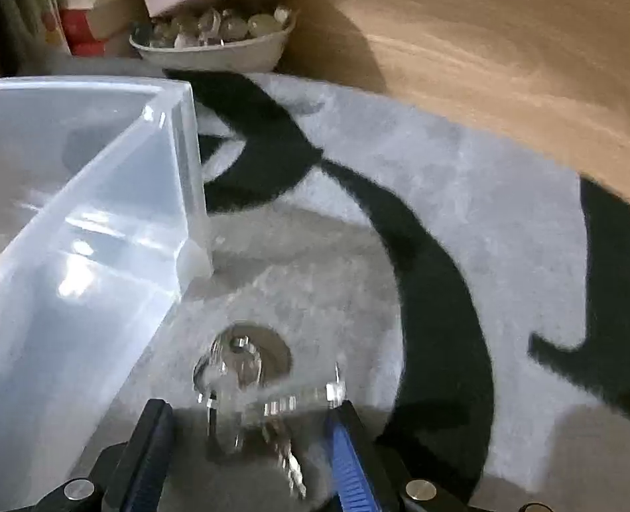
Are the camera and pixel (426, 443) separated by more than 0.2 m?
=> nope
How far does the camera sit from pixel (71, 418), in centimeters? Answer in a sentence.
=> From where the picture was taken, pixel (71, 418) is about 9.5 cm away.
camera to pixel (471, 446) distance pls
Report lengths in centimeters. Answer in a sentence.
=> Pixel (471, 446) is at a depth of 11.5 cm.
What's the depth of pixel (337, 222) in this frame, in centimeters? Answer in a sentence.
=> The range from the camera to pixel (337, 222) is 17.1 cm.
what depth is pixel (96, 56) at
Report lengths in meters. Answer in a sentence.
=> The range from the camera to pixel (96, 56) is 0.219 m.
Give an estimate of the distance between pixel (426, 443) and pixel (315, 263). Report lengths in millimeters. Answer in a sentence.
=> Pixel (315, 263) lies at a distance from pixel (426, 443) of about 77 mm.
